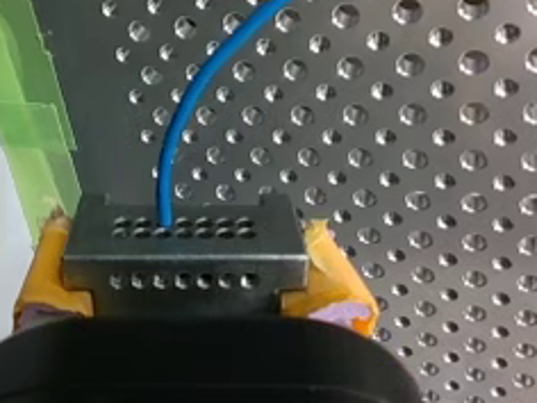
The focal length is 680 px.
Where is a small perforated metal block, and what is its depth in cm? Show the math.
Location: (210, 267)
Edge pixels: (64, 256), (306, 256)
Apparent size = 306 - 64 = 242 px
Actual size: about 4.0 cm
Depth = focal length * actual size / apparent size = 680 * 4.0 / 242 = 11.2 cm
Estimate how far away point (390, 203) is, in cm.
27.7
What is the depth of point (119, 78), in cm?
28.9
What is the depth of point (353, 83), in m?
0.25
